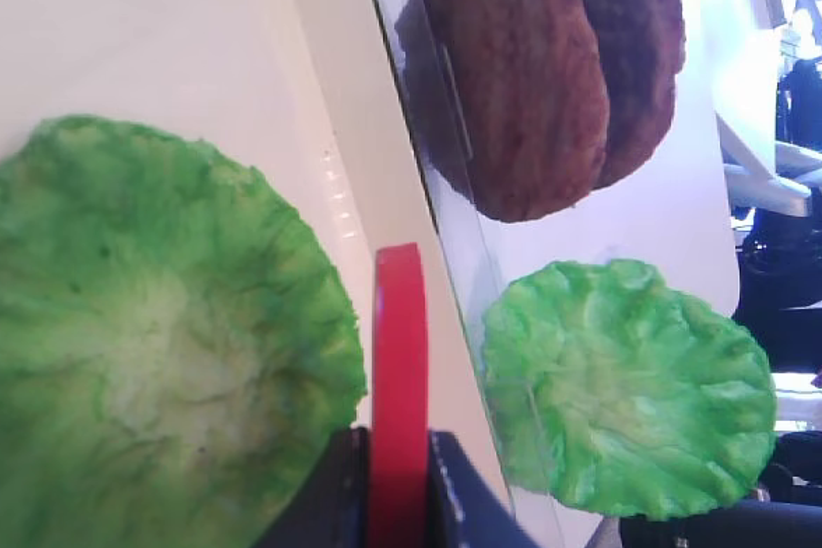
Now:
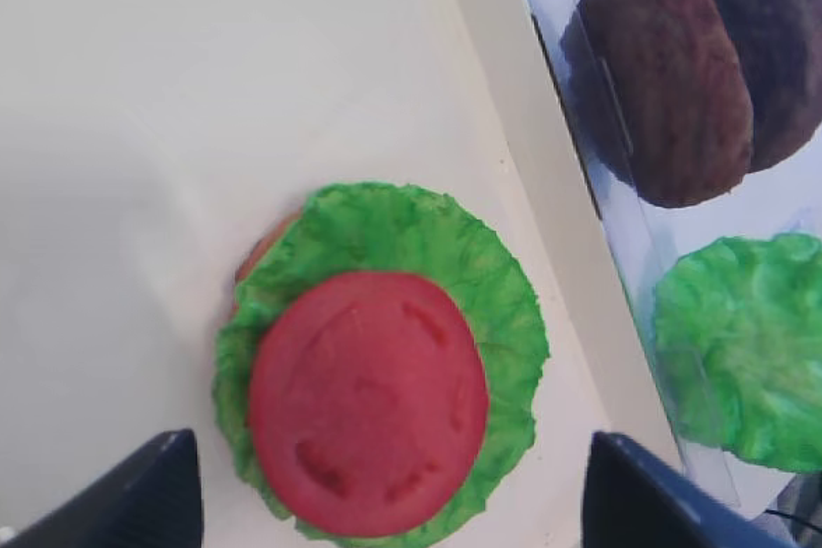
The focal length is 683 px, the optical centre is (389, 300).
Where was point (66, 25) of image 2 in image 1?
out of view
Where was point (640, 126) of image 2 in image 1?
[482, 125]
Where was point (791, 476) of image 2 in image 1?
[602, 518]
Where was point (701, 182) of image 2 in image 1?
[547, 190]
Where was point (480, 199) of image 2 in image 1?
[298, 191]
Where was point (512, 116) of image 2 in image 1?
[340, 98]
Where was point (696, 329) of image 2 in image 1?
[525, 361]
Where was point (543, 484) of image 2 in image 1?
out of view
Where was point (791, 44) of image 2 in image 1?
[641, 48]
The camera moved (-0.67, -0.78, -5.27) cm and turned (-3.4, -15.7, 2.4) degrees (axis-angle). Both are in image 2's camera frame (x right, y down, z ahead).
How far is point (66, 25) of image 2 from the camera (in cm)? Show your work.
Match in image 1: out of view, so can't triangulate
Depth by eye ≈ 18.6 cm
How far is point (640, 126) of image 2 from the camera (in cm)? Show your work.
Match in image 1: (482, 125)
Lens distortion: small
Corrected for the turn = (482, 125) rotated by (3.4, 15.7, -2.4) degrees = (680, 57)
Disparity in y = 57 - 126 = -69 px
Pixels from centre = 57 - 300 = -243 px
Depth = (focal length * move down - pixels from centre * move ahead) / disparity = (683 * (-0.78) - (-243) * (-5.27)) / (-69) = (-532.74 - 1280.61) / (-69) = -1813.35 / (-69) = 26.3 cm
